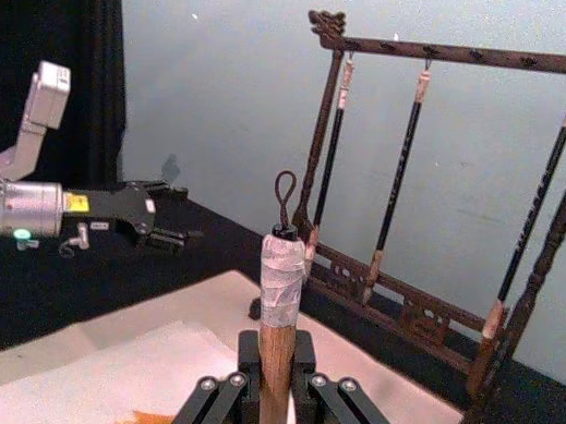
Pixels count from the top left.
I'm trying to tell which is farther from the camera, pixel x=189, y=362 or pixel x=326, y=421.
Pixel x=189, y=362
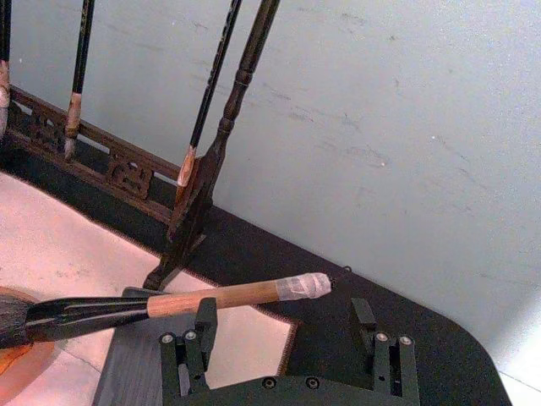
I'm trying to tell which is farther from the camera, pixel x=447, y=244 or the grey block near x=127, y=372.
Pixel x=447, y=244
